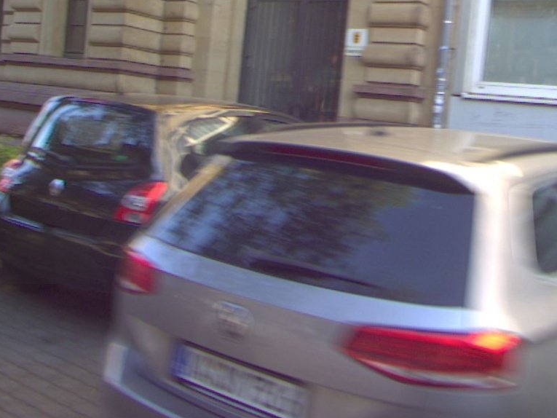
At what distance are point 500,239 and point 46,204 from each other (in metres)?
3.34

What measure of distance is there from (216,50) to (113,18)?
168cm

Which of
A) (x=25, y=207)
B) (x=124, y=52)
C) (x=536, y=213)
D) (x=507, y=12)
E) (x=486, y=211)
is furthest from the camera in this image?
(x=124, y=52)

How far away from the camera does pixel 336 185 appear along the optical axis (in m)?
2.33

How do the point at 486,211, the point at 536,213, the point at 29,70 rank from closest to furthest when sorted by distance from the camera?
the point at 486,211 → the point at 536,213 → the point at 29,70

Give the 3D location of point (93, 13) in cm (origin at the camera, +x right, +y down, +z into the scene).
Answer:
(-303, -313, 1212)

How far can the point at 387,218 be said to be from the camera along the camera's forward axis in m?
2.16

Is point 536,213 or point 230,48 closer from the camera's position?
point 536,213

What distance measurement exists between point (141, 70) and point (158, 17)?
36.9 inches

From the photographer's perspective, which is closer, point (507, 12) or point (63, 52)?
point (507, 12)

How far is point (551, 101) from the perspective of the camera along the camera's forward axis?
8494 millimetres

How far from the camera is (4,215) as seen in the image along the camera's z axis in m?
5.09

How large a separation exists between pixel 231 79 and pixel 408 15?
3.82m

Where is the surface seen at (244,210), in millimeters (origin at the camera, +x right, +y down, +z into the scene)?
(-106, 3, 2407)

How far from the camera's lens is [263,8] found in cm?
1199

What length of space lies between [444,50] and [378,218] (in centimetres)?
744

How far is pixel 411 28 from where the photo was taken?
9.32 meters

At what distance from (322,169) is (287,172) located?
13cm

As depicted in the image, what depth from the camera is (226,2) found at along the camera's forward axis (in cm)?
1194

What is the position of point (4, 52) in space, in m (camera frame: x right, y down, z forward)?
(-5.20, -2.93, 14.32)

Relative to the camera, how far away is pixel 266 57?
1365 cm

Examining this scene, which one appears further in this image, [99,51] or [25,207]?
[99,51]

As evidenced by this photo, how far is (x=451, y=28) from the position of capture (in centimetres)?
916
